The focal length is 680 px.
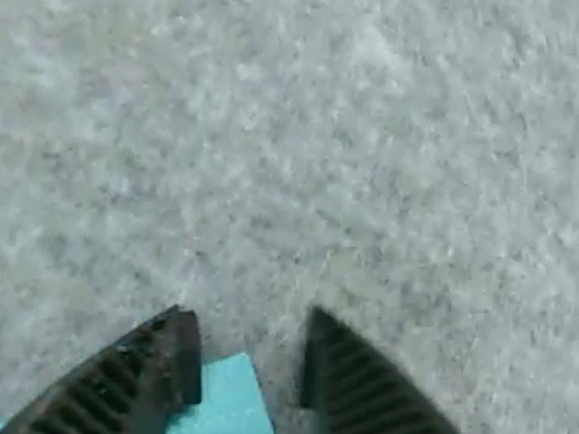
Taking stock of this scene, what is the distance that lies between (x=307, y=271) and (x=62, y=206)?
1.81 inches

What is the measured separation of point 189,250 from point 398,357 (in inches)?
1.91

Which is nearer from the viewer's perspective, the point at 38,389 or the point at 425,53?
the point at 38,389

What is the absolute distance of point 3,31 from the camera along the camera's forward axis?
0.330 ft

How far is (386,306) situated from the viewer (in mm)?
135

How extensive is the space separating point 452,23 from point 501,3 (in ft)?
0.054

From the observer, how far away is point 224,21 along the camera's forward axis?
12.1cm

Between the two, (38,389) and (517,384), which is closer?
(38,389)

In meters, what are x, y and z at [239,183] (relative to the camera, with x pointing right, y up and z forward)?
(-0.009, 0.006, 0.120)

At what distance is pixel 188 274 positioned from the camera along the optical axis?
0.370ft

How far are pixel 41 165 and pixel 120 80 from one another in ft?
0.063

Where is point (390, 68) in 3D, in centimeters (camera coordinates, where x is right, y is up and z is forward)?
(2.0, 3.0, 14.1)

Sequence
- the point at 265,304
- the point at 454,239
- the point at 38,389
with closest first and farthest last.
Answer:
the point at 38,389
the point at 265,304
the point at 454,239

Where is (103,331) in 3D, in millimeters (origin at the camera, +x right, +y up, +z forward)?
(-29, -18, 104)

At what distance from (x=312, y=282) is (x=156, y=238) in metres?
0.031

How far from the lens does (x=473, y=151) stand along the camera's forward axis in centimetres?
15.1

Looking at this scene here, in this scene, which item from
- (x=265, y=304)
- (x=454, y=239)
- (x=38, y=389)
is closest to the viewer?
(x=38, y=389)

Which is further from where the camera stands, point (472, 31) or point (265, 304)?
point (472, 31)

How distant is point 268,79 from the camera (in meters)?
0.125

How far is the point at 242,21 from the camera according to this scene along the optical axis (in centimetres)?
12.3

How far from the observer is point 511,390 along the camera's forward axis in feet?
0.494

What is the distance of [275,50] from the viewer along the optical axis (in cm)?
12.6

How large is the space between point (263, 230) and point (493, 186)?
0.192ft
